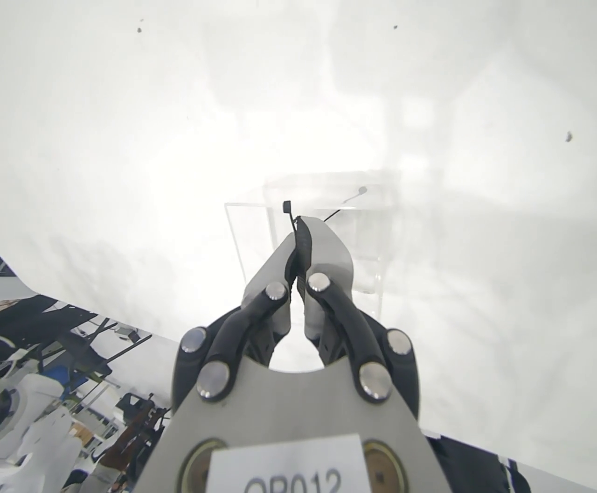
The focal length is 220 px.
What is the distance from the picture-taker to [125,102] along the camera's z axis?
6.28 inches

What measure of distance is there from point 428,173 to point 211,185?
15.4cm

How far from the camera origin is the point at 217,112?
141 mm

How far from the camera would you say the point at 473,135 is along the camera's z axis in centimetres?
10.6

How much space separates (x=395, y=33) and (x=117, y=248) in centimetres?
34.5

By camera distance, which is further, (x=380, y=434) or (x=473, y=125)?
(x=473, y=125)

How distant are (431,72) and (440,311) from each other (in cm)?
15.3

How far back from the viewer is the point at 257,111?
0.133 meters

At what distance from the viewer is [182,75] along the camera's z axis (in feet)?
0.447

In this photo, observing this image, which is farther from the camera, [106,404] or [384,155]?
[106,404]

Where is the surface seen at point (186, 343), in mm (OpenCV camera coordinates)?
(-37, 35, 67)

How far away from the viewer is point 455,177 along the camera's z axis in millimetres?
117

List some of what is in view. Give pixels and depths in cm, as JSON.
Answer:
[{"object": "white label", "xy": [284, 467], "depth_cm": 4.2}]

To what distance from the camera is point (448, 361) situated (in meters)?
0.177

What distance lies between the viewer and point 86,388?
3310 millimetres

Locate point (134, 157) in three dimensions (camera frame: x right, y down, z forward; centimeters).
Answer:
(-14.8, -6.8, 18.4)

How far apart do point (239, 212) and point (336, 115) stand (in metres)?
0.103

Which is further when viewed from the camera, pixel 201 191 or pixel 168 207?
pixel 168 207
